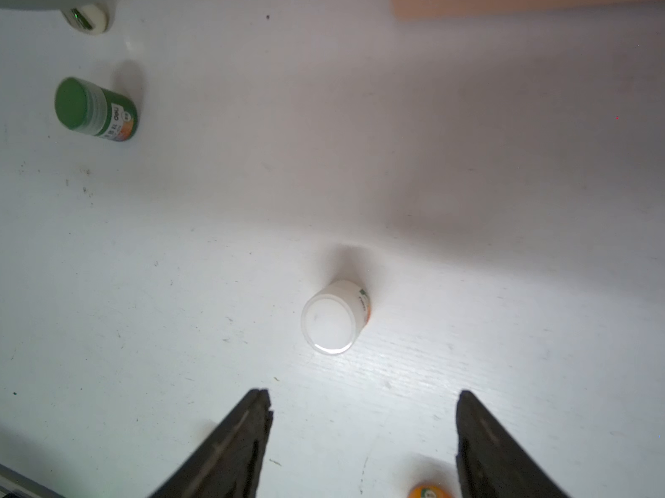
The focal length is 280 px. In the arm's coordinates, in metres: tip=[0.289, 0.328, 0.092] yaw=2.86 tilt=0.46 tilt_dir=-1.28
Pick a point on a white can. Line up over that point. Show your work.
White can: at (336, 313)
Spot straight below the gripper: (391, 318)
Gap right in the picture ≈ -0.026 m
Gap up in the picture ≈ 0.011 m
Picture right, in the arm's axes = (cos(yaw), sin(yaw)) = (cos(2.86), sin(2.86)) = (-0.961, 0.278)
Picture up, in the arm's axes = (-sin(yaw), cos(yaw)) = (-0.278, -0.961)
Move = gap right × picture right + gap up × picture up = -0.026 × (-0.961, 0.278) + 0.011 × (-0.278, -0.961) = (0.022, -0.018) m
New position = tip + move = (0.289, 0.328) + (0.022, -0.018) = (0.311, 0.310) m
Distance to move = √(0.022² + (-0.018)²) = 0.028 m
Lined up before the move (within 0.02 m)? 0.028 ≥ 0.02, so no
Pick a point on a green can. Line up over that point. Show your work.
Green can: at (95, 110)
Spot straight below the gripper: (391, 318)
Gap right in the picture ≈ -0.201 m
Gap up in the picture ≈ 0.127 m
Picture right, in the arm's axes = (cos(yaw), sin(yaw)) = (cos(2.86), sin(2.86)) = (-0.961, 0.278)
Picture up, in the arm's axes = (-sin(yaw), cos(yaw)) = (-0.278, -0.961)
Move = gap right × picture right + gap up × picture up = -0.201 × (-0.961, 0.278) + 0.127 × (-0.278, -0.961) = (0.158, -0.178) m
New position = tip + move = (0.289, 0.328) + (0.158, -0.178) = (0.447, 0.150) m
Distance to move = √(0.158² + (-0.178)²) = 0.238 m
Lined up before the move (within 0.02 m)? 0.238 ≥ 0.02, so no
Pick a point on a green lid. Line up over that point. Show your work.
Green lid: at (70, 95)
Spot straight below the gripper: (391, 318)
Gap right in the picture ≈ -0.214 m
Gap up in the picture ≈ 0.136 m
Picture right, in the arm's axes = (cos(yaw), sin(yaw)) = (cos(2.86), sin(2.86)) = (-0.961, 0.278)
Picture up, in the arm's axes = (-sin(yaw), cos(yaw)) = (-0.278, -0.961)
Move = gap right × picture right + gap up × picture up = -0.214 × (-0.961, 0.278) + 0.136 × (-0.278, -0.961) = (0.168, -0.190) m
New position = tip + move = (0.289, 0.328) + (0.168, -0.190) = (0.457, 0.138) m
Distance to move = √(0.168² + (-0.190)²) = 0.254 m
Lined up before the move (within 0.02 m)? 0.254 ≥ 0.02, so no
